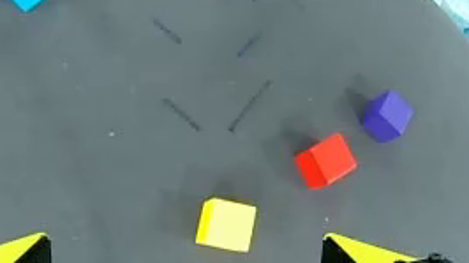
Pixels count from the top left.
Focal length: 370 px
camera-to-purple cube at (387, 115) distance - 0.283 m
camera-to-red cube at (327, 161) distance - 0.259 m
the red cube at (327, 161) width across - 0.041 m
